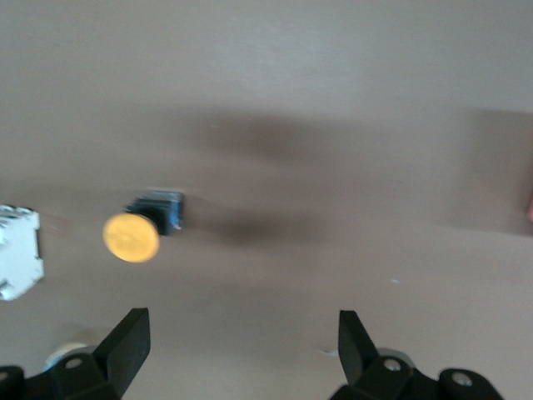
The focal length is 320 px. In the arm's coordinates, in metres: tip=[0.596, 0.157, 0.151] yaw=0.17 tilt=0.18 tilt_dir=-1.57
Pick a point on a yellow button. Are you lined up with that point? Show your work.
Yellow button: at (130, 233)
Where the gripper would land: (260, 216)
Gap right in the image ≈ -0.092 m
Gap up in the image ≈ 0.015 m (as if seen from straight overhead; perspective puts the point's pixel below the landing spot)
Image right, in the arm's axes = (cos(yaw), sin(yaw)) = (cos(0.17), sin(0.17)) = (0.986, 0.169)
Image up, in the arm's axes = (-sin(yaw), cos(yaw)) = (-0.169, 0.986)
Move = gap right × image right + gap up × image up = -0.092 × (0.986, 0.169) + 0.015 × (-0.169, 0.986) = (-0.093, -0.001) m
Goal = tip + move = (0.596, 0.157) + (-0.093, -0.001) = (0.503, 0.156) m
Length of the move = √((-0.093)² + (-0.001)²) = 0.093 m
Lined up (within 0.02 m)? 0.093 ≥ 0.02, so no
